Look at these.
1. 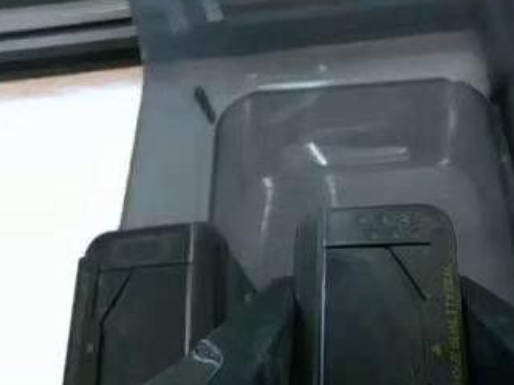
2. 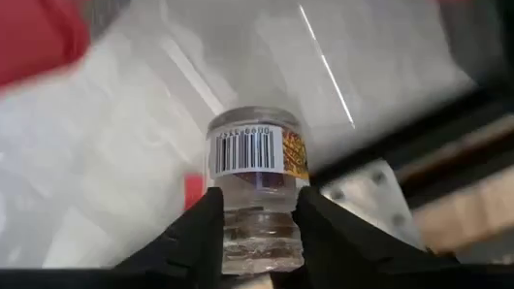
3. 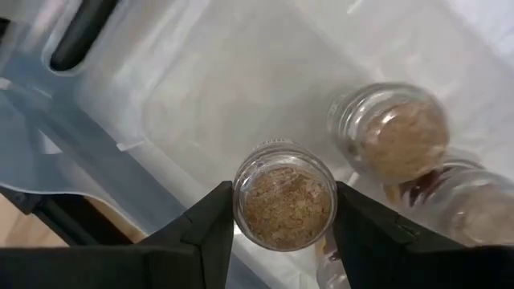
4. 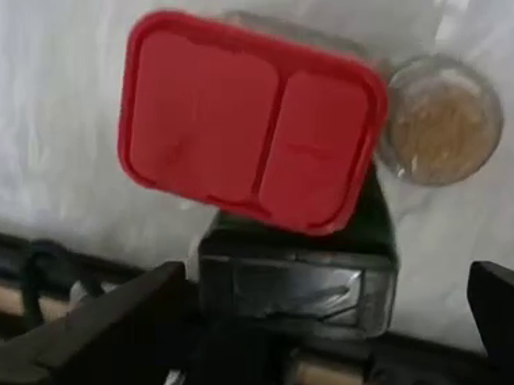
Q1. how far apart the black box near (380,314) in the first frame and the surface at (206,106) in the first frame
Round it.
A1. 0.16m

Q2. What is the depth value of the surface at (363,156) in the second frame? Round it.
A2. 0.23m

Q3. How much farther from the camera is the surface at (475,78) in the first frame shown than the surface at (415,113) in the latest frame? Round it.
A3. 0.09m

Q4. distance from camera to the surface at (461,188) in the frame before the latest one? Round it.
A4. 0.10m

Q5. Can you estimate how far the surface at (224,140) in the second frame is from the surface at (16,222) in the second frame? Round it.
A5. 0.21m

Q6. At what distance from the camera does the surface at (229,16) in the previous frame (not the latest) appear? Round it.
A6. 0.15m

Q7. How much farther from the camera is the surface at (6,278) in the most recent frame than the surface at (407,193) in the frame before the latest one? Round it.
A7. 0.11m

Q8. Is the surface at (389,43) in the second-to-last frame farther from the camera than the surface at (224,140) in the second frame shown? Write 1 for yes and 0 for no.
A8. 1

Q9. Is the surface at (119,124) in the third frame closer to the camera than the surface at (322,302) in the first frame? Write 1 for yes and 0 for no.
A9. 0

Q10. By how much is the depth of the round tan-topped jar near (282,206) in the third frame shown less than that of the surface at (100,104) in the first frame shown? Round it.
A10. 0.17m

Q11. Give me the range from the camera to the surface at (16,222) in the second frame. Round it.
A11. 0.23m

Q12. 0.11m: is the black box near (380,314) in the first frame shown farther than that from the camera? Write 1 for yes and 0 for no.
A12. 0

